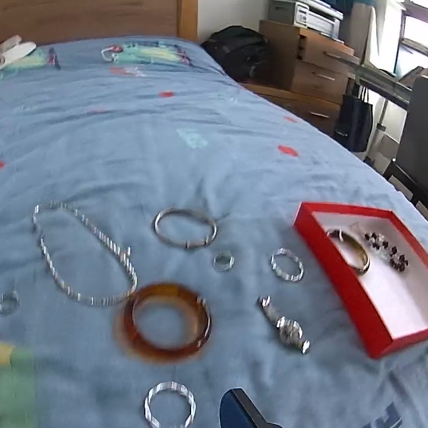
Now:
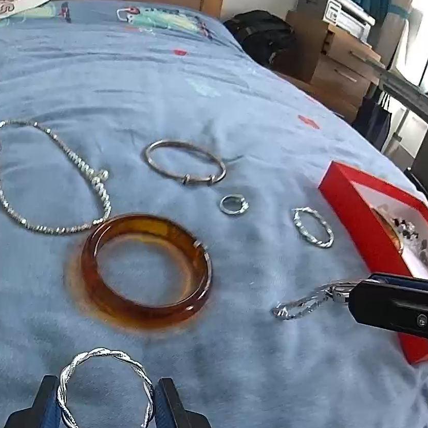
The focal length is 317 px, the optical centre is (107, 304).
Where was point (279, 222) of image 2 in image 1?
[259, 269]
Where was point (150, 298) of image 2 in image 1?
[172, 342]
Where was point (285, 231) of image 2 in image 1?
[263, 275]
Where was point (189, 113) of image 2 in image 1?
[183, 176]
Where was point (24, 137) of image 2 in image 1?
[60, 222]
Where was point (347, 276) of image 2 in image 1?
[314, 302]
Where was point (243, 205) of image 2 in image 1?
[231, 260]
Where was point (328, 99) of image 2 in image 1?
[310, 102]
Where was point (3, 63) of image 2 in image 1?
[15, 134]
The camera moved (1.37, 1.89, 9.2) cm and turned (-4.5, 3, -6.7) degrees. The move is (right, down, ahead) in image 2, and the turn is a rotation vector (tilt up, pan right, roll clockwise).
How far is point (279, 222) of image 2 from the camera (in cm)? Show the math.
Same point in image 1: (259, 269)
Lens distortion: too large to triangulate
Estimated depth ≈ 20.7 cm
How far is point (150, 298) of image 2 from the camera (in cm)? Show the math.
Same point in image 1: (172, 342)
Lens distortion: small
With the camera's turn undone = (172, 342) rotated by (4.5, -3, 6.7) degrees = (151, 323)
Parallax in y = 323 − 298 = 25 px
Pixels from centre = 323 − 304 = 19 px
Depth = (focal length × move down − pixels from centre × move ahead) ÷ parallax = (317 × 1.89 − 19 × 9.2) ÷ 25 = (599.13 − 174.8) ÷ 25 = 424.33 ÷ 25 = 17.0 cm
